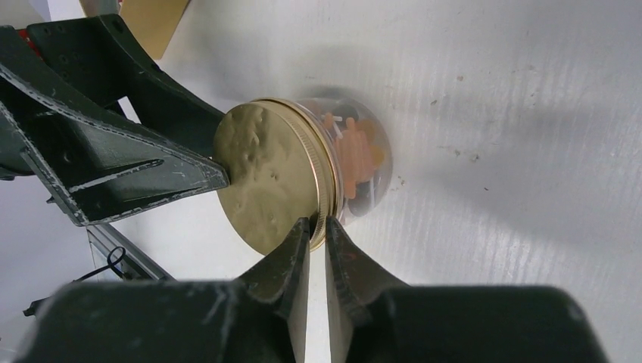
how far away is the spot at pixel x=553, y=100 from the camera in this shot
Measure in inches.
The spot at pixel x=553, y=100 is at a depth of 5.5 inches.
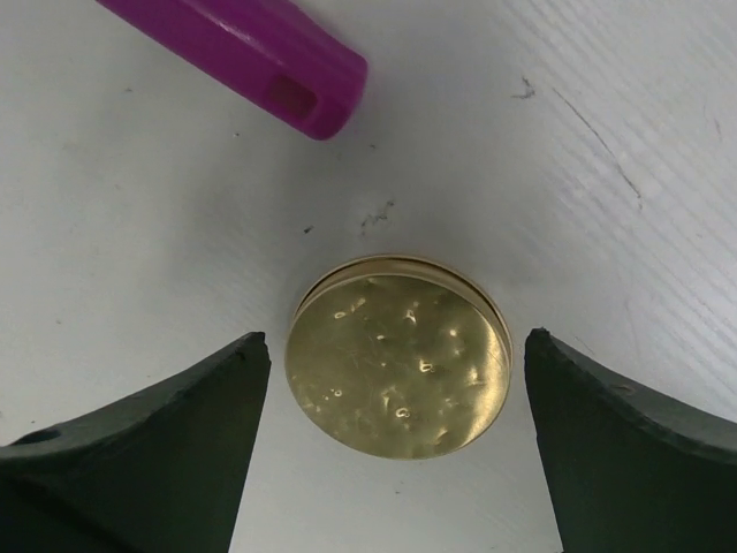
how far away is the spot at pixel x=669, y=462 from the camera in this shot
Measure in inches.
The spot at pixel x=669, y=462 is at a depth of 2.6 inches.
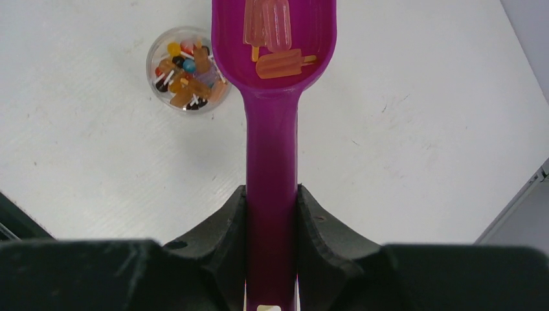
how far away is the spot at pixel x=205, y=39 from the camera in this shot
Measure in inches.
The spot at pixel x=205, y=39 is at a depth of 13.0 inches.
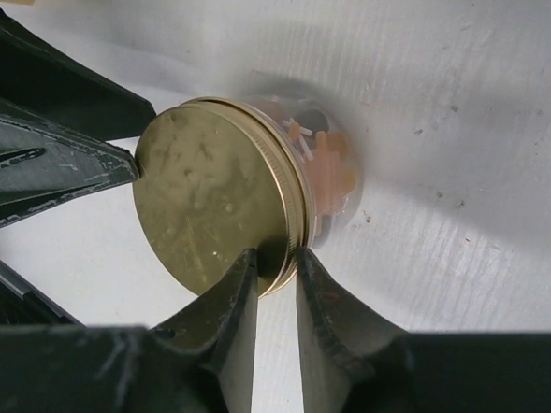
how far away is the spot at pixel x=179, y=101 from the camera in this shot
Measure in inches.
The spot at pixel x=179, y=101 is at a depth of 9.8 inches.
